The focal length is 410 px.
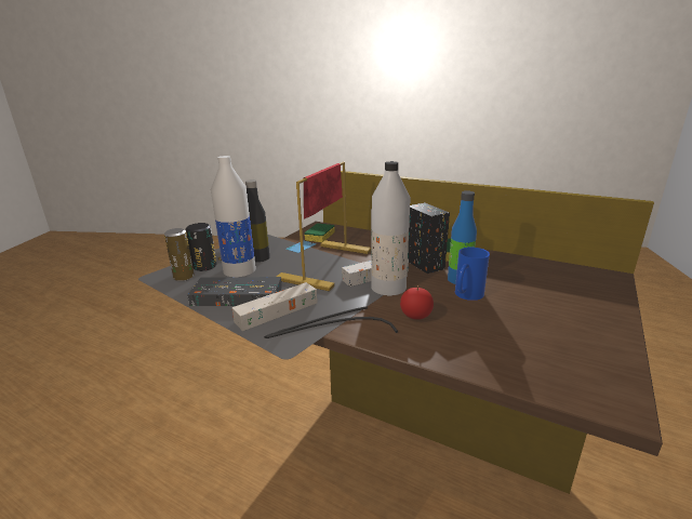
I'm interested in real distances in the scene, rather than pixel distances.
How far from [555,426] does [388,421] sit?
0.680m

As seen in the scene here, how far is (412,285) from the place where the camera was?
1.049 metres

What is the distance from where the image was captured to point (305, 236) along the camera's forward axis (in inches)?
52.94

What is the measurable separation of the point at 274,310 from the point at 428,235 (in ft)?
1.446

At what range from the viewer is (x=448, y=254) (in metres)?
1.171

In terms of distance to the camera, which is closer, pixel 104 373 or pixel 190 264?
pixel 190 264

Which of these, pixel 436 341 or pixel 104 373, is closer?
pixel 436 341

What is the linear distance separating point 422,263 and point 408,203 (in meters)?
0.242

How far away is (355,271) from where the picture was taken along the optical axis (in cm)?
104.1

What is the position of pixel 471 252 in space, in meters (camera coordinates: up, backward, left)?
(0.017, -0.998, -0.303)

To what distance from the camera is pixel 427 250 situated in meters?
1.086

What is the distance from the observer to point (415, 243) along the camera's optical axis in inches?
44.44

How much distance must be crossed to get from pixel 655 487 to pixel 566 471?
0.368 m

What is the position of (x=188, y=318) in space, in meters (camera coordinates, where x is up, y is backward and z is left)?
(-0.381, -2.681, 1.018)

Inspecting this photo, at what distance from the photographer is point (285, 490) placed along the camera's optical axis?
1553mm

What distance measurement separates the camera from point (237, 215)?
1.051 meters

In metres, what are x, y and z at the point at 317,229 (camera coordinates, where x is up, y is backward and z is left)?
(0.098, -1.364, 0.094)

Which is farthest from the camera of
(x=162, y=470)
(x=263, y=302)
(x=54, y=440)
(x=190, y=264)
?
(x=54, y=440)

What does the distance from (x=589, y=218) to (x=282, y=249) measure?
89.1 cm

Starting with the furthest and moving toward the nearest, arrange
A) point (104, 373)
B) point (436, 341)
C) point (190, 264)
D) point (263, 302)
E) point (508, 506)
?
point (104, 373) → point (508, 506) → point (190, 264) → point (263, 302) → point (436, 341)

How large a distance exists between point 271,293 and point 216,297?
130 millimetres

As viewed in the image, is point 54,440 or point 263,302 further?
point 54,440

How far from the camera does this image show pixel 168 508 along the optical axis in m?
1.495
